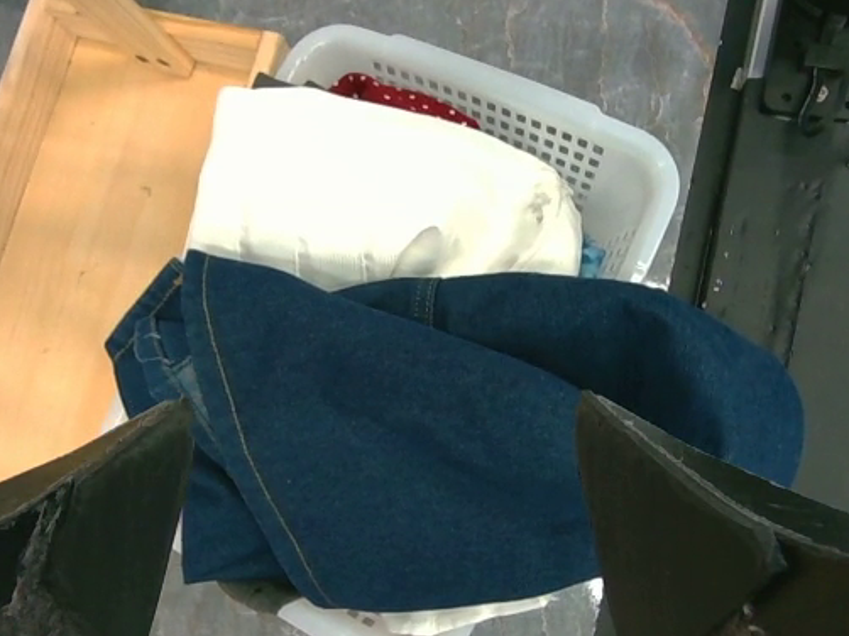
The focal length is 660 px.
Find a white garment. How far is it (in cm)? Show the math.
Position in the image: (332, 190)
Endpoints: (205, 161), (580, 251)
Apparent span = √((580 − 205)² + (251 − 161)²) = 386 px
True span ≈ 23.2 cm
Distance = focal length × true span ÷ apparent span = 660 × 23.2 ÷ 386 = 39.7 cm
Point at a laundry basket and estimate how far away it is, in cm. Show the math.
Position in the image: (621, 173)
Endpoints: (332, 25), (665, 229)
Apparent span = √((665 − 332)² + (229 − 25)²) = 391 px
True span ≈ 24.8 cm
Distance = focal length × true span ÷ apparent span = 660 × 24.8 ÷ 391 = 41.9 cm
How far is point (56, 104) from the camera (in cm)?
59.4
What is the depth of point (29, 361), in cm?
56.7
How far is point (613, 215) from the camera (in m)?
0.430
